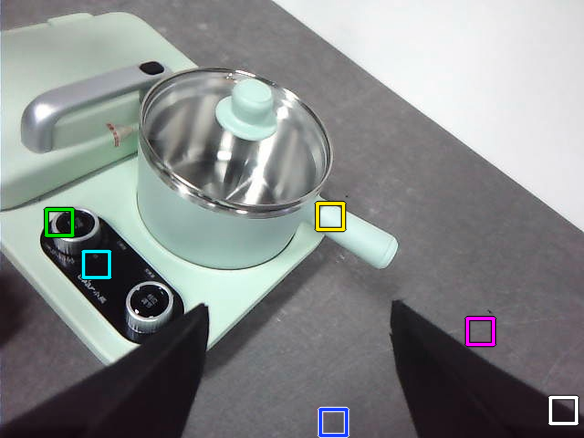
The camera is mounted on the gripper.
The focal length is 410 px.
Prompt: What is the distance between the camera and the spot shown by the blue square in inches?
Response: 14.5 inches

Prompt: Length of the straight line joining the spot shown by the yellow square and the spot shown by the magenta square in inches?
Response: 10.5 inches

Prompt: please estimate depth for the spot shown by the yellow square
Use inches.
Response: 14.0 inches

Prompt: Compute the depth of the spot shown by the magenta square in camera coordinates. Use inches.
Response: 19.2 inches

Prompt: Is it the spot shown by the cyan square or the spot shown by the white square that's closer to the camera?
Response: the spot shown by the white square

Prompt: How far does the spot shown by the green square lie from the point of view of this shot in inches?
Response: 12.4 inches

